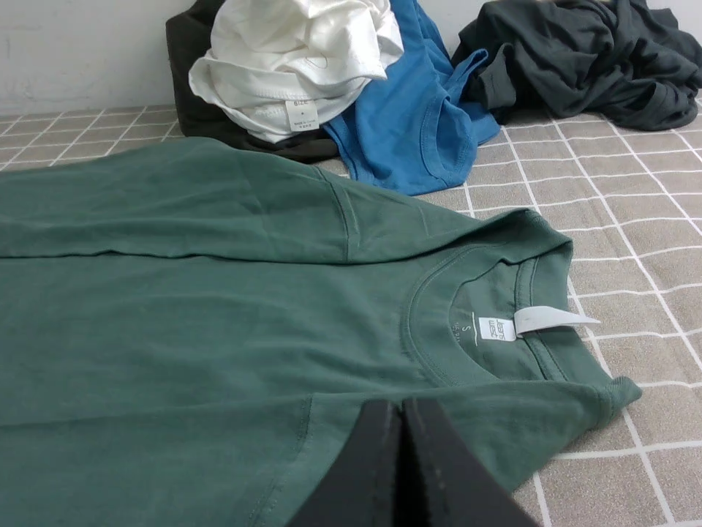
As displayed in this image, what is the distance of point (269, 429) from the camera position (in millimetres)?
322

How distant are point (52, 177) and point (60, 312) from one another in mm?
132

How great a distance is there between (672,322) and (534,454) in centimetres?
12.8

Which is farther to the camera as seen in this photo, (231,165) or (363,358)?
(231,165)

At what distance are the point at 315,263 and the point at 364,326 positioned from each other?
0.082m

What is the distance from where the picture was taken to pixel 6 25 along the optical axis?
704 millimetres

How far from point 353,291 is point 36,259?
22.0 centimetres

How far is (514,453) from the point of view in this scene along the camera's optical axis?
29.4cm

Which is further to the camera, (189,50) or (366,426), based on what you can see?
(189,50)

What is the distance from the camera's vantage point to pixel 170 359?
0.375 meters

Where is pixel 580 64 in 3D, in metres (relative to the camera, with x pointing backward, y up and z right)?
(-0.615, 0.186, 0.214)

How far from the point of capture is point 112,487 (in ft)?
0.995

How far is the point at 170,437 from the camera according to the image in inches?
12.83

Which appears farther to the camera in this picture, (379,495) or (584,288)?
(584,288)

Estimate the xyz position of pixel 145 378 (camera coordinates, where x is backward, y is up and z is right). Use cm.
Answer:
(-36.4, -6.2, -11.1)

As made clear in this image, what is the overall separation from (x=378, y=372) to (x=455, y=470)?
0.264 metres

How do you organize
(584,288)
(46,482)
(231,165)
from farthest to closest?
1. (231,165)
2. (584,288)
3. (46,482)

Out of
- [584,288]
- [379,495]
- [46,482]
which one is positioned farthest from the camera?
[584,288]

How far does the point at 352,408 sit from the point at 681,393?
0.161m

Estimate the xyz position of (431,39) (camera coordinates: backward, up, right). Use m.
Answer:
(-0.629, 0.212, 0.076)

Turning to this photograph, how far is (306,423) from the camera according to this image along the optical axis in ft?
1.055

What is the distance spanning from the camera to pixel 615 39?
62.0 centimetres

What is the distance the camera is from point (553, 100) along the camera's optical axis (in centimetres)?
61.3
